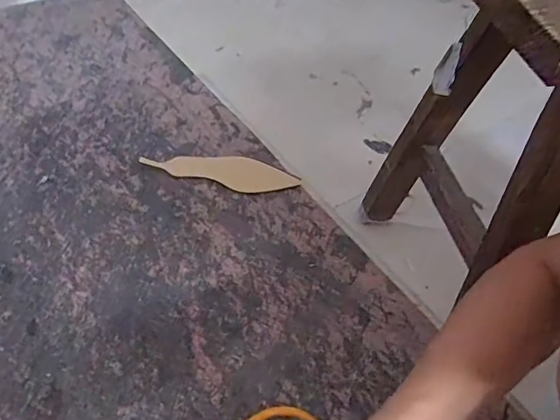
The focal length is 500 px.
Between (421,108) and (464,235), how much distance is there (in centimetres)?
16.4

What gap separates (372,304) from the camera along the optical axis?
69.5 cm

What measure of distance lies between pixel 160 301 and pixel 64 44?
0.711m

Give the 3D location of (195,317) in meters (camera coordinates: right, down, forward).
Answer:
(-0.113, 0.142, 0.661)

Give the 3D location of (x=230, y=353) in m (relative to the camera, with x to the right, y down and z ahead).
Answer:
(-0.062, 0.180, 0.629)

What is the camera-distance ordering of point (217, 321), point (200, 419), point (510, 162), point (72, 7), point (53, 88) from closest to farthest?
point (200, 419), point (217, 321), point (53, 88), point (510, 162), point (72, 7)

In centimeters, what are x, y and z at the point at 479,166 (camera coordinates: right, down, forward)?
(43.6, -9.6, 107.9)

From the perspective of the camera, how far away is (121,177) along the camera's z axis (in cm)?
82.3

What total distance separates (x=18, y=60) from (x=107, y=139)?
328 millimetres

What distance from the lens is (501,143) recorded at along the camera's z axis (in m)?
1.048

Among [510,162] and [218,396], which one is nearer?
[218,396]

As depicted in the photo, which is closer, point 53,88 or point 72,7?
point 53,88

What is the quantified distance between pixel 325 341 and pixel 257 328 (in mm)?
91

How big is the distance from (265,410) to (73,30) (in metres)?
1.005

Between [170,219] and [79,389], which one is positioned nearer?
[79,389]

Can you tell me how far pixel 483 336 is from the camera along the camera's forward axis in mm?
374

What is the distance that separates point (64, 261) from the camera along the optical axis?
2.328ft

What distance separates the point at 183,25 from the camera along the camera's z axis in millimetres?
1332

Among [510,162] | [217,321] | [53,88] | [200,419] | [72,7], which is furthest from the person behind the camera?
[72,7]

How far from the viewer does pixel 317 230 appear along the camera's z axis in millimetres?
768

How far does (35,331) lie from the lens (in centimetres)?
63.9

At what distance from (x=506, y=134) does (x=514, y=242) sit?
61.0cm

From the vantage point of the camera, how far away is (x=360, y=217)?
79.0 cm
